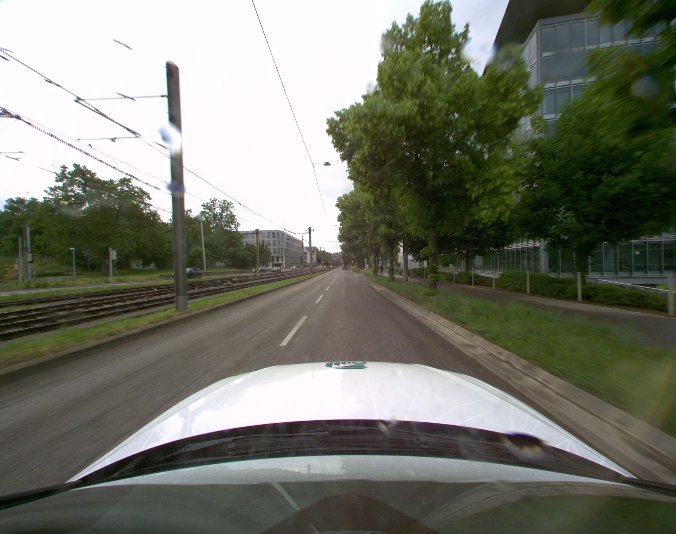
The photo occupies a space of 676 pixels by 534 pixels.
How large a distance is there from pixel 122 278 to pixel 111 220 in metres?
15.2

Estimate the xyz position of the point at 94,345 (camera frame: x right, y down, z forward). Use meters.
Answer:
(-4.63, 1.46, 4.71)

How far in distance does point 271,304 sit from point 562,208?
12.3m

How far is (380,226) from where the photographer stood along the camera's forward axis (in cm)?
1833

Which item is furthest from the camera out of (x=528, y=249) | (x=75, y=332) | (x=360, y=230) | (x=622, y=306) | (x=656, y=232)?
(x=528, y=249)

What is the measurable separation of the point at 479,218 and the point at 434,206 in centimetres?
224

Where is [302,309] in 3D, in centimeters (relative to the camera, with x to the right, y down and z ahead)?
(-145, 159, 922)

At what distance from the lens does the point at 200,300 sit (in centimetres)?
1151

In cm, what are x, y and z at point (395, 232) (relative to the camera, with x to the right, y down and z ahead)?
(403, -244, 1923)

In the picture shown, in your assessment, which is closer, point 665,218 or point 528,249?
point 665,218

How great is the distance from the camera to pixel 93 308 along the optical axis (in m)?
10.7

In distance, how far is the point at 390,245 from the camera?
2072 cm

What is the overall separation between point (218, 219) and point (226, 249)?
7930mm

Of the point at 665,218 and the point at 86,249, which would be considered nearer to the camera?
the point at 665,218

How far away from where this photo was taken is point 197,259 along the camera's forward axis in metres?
51.9

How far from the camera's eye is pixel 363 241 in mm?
27564

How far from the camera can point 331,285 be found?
20355 mm

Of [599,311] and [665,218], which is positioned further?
[665,218]

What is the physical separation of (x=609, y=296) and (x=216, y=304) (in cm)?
1373

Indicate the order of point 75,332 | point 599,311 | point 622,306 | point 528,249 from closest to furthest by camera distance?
point 75,332
point 599,311
point 622,306
point 528,249

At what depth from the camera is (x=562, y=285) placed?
10.5 meters

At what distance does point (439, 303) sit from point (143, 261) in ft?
185

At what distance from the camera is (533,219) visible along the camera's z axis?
1299 cm
